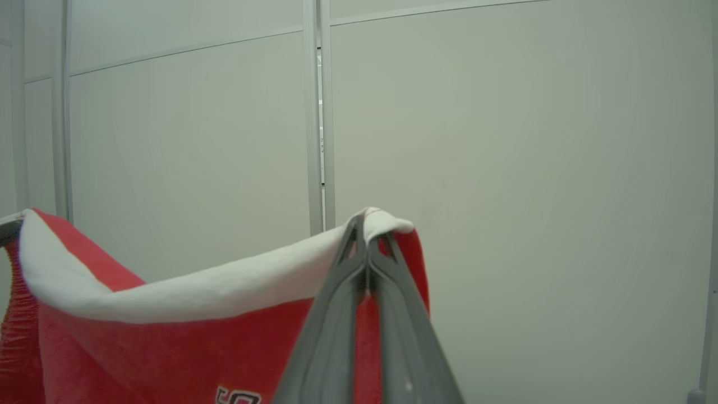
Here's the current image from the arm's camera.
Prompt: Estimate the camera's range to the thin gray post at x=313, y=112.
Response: Approx. 81.4 centimeters.

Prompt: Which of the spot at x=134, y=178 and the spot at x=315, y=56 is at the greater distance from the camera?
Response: The spot at x=134, y=178.

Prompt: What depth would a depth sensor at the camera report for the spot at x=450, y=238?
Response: Approx. 74.7 centimeters.

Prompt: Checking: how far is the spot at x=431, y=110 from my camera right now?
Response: Approx. 75.2 centimeters.

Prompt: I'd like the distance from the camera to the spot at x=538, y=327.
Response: Approx. 70.5 centimeters.

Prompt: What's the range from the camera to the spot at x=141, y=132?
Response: Approx. 93.5 centimeters.

